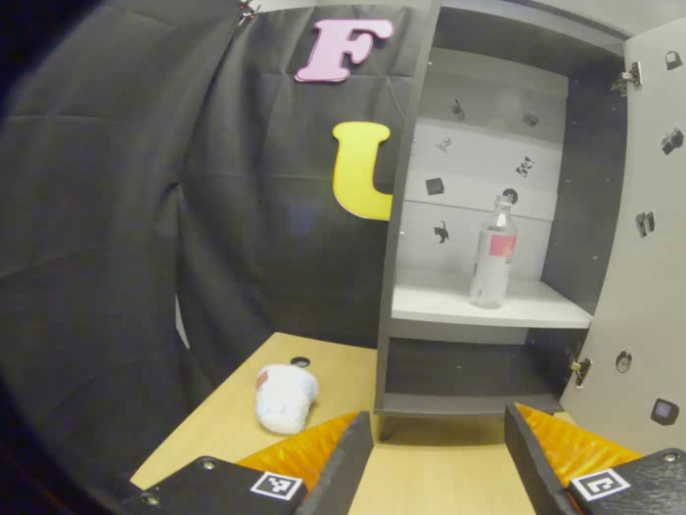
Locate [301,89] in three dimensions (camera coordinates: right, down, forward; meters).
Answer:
(-0.175, -0.601, 0.880)

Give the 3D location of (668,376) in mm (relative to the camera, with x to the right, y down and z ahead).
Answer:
(365, 172, 189)

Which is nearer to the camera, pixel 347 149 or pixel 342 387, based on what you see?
pixel 342 387

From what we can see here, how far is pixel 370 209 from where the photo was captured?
87.6 cm

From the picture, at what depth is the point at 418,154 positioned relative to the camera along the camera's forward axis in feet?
2.180

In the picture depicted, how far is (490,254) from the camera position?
0.458 meters

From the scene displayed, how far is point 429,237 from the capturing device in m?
0.697

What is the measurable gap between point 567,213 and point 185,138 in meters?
1.153

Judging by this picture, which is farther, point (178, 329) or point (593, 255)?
point (178, 329)

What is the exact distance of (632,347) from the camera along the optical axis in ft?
0.893

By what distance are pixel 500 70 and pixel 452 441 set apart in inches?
38.38

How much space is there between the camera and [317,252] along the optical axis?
938 millimetres

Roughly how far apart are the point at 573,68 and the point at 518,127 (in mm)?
235

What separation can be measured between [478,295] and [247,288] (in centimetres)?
75.5

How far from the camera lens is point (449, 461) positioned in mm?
444

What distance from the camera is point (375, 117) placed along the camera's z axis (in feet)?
2.810

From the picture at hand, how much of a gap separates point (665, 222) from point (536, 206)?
1.300 feet

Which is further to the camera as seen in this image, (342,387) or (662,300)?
(342,387)

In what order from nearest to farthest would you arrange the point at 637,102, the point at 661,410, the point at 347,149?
the point at 661,410
the point at 637,102
the point at 347,149

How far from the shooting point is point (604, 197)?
39.5 cm

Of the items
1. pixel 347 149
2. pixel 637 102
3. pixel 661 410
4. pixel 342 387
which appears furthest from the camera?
pixel 347 149

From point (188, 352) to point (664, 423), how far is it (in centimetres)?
129.9

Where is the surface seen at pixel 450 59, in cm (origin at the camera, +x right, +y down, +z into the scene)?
(21.9, -55.8, 59.4)
